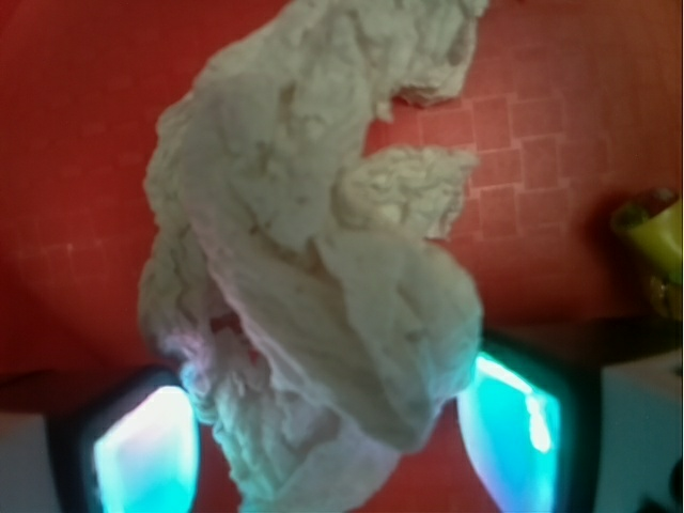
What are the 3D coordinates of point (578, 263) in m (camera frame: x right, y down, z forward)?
(0.048, 0.000, 0.064)

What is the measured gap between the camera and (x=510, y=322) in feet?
0.22

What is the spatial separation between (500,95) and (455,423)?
0.213ft

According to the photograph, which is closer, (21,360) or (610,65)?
(610,65)

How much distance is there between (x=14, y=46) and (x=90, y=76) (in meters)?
0.03

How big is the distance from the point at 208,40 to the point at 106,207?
0.04m

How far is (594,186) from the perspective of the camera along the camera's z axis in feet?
0.20

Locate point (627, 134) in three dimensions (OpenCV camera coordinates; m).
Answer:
(0.056, -0.023, 0.059)

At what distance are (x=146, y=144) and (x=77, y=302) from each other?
41 millimetres

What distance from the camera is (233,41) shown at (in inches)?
2.61

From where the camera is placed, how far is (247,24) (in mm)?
65

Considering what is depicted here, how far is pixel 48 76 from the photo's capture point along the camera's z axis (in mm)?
72

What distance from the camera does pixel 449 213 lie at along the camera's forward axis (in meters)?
0.06

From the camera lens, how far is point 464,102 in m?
0.06

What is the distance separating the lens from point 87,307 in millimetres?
80

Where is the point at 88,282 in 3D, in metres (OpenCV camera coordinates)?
(-0.055, 0.005, 0.079)

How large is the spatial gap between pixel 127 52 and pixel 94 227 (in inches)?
1.49

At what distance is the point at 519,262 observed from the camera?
0.215ft

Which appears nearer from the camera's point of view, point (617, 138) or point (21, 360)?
point (617, 138)

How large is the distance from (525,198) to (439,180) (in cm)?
1.8
